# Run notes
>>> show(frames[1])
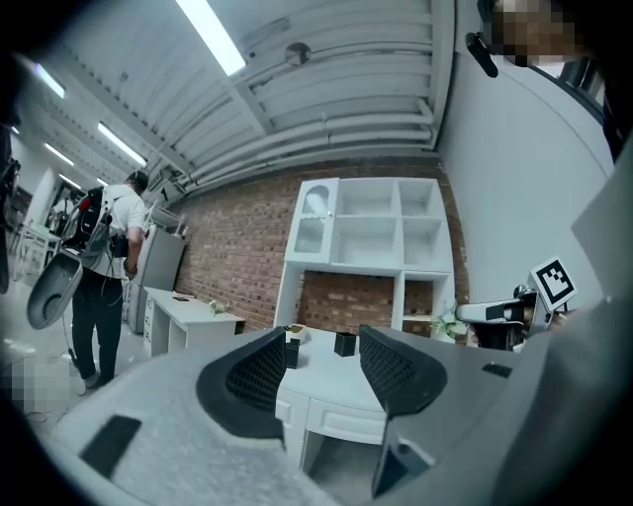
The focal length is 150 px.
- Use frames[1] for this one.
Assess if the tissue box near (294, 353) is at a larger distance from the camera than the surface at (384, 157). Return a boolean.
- False
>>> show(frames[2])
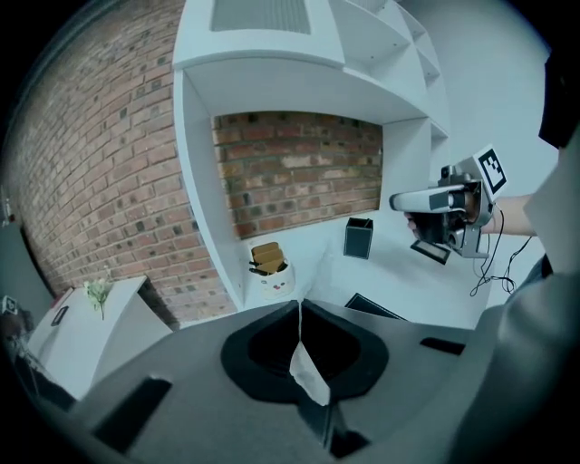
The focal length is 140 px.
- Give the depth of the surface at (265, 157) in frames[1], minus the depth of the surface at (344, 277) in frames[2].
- 1.14 m.
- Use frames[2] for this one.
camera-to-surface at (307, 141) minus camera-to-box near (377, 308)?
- 0.30 m.
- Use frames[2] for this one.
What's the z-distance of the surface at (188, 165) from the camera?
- 0.16 m.
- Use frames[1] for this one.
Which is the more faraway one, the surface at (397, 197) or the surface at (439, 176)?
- The surface at (439, 176).
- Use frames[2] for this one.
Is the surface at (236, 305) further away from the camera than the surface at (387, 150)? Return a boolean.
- False
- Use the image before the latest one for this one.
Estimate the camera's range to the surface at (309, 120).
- 1.36 m.
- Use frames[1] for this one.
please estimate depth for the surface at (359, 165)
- 1.40 m.
